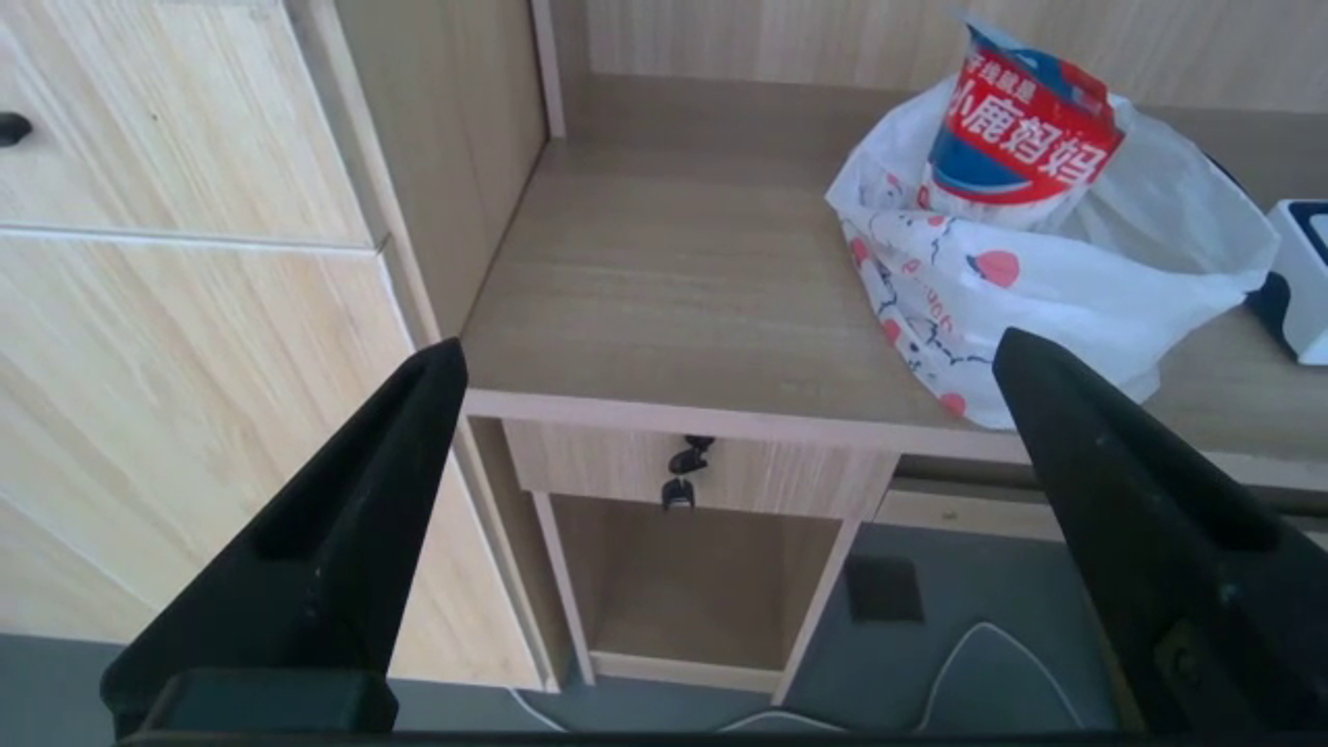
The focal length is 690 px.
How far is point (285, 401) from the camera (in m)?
0.48
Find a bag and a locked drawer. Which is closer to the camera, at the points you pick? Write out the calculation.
Bag: at (947, 258), depth ~ 41.2 cm
Locked drawer: at (602, 463), depth ~ 51.7 cm
Depths: 41.2 < 51.7
Answer: bag
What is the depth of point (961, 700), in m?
1.00
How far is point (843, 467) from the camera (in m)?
0.50
